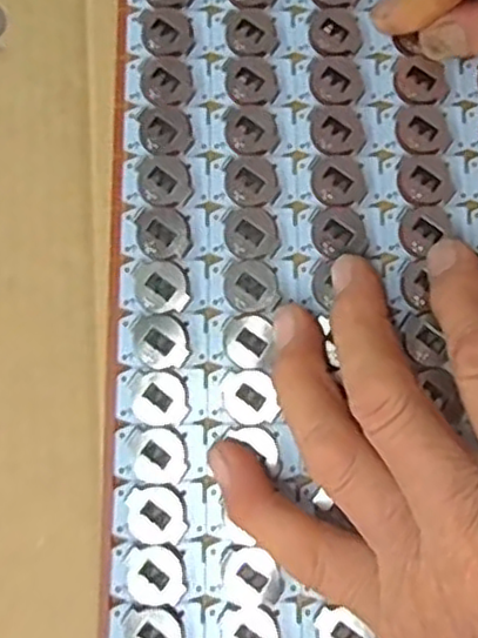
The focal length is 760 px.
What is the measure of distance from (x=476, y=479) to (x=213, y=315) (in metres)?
0.099

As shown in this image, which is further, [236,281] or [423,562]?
[236,281]

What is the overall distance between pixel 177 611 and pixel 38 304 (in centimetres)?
10.8

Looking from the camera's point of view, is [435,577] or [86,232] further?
[86,232]

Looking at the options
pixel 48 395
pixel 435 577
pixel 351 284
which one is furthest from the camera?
pixel 48 395

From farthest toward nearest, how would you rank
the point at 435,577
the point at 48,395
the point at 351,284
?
the point at 48,395
the point at 351,284
the point at 435,577

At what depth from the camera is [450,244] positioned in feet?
0.794

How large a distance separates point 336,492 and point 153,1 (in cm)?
17.5

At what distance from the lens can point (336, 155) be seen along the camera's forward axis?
0.254 m

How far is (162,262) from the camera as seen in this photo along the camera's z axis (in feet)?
0.841

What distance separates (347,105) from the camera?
25.4 centimetres

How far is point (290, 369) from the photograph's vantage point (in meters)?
0.235

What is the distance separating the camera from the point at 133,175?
259 mm

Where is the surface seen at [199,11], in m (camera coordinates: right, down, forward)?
(-0.015, -0.110, 0.260)

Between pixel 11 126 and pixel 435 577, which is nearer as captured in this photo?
pixel 435 577

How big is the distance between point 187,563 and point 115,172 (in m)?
0.130

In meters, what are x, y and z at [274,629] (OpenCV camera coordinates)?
(0.012, 0.095, 0.253)

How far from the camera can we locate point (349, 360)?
0.727 feet

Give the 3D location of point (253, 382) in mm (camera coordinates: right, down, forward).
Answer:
(5, 20, 254)

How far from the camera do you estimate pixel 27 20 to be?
268mm

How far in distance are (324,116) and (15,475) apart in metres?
0.158

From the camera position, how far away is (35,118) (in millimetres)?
267

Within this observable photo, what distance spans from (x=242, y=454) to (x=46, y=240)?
0.099m
